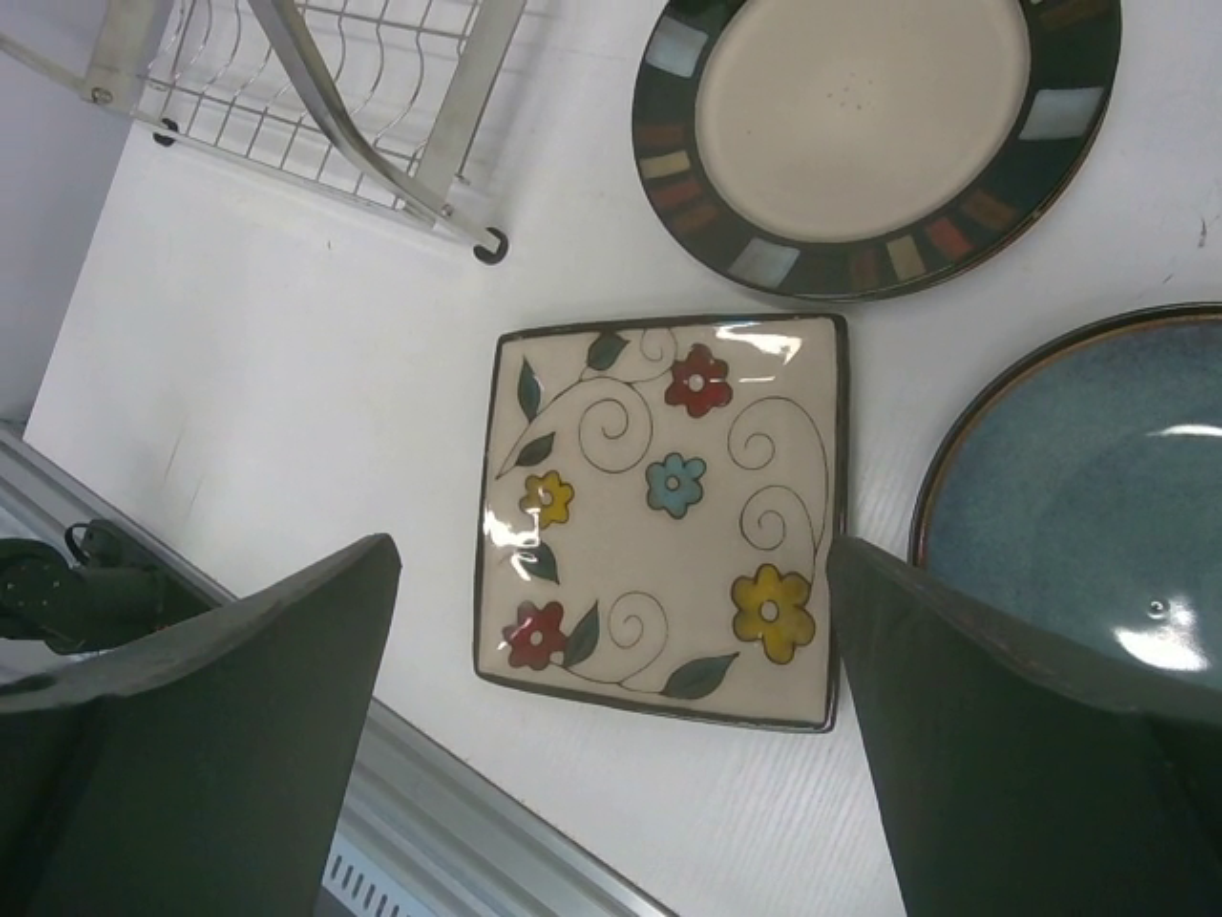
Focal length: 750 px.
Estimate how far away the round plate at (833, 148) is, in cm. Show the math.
True size ≈ 21.1 cm
Edge pixels: (634, 149), (1087, 149)
Apparent size = 1087 - 634 = 453 px
Distance from the camera = focal length * true size / apparent size = 750 * 21.1 / 453 = 34.9 cm
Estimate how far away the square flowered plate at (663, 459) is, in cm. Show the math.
True size ≈ 21.3 cm
Edge pixels: (651, 711), (672, 320)
Apparent size = sqrt((672 - 651)^2 + (711 - 320)^2) = 392 px
Distance from the camera = focal length * true size / apparent size = 750 * 21.3 / 392 = 40.8 cm
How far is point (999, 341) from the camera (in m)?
0.360
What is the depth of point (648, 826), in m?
0.411
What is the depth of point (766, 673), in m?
0.381
